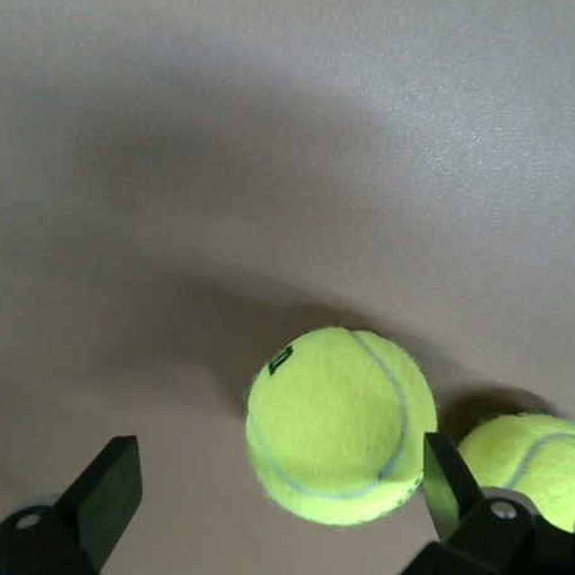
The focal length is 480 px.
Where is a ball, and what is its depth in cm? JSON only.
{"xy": [341, 405], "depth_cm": 13.7}
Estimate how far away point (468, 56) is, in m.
0.159
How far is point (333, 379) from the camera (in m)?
0.140
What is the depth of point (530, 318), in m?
0.184
